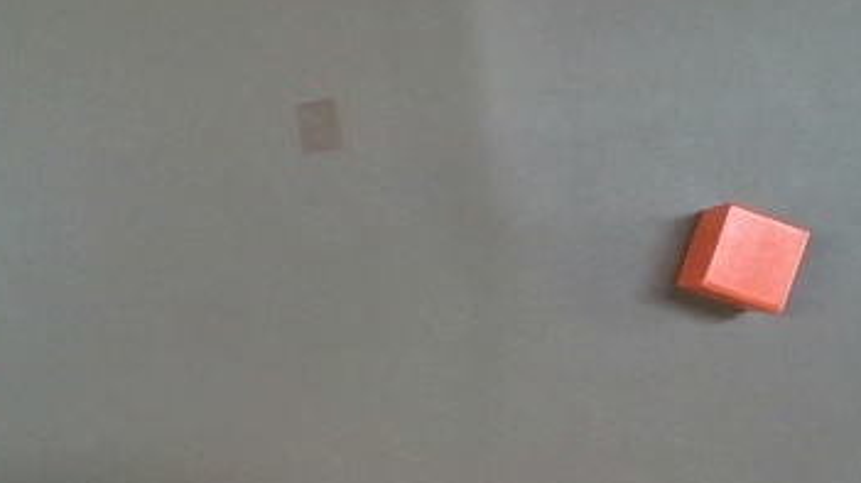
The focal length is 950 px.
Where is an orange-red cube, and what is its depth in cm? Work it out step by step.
Location: (746, 256)
Opposite edges: (693, 241), (795, 276)
Apparent span = sqrt((795 - 693)^2 + (276 - 241)^2) = 108 px
Real span: about 5.9 cm
Depth = focal length * real span / apparent span = 950 * 5.9 / 108 = 51.9 cm
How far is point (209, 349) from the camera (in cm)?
56.8
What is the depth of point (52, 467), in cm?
57.1
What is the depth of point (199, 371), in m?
0.57
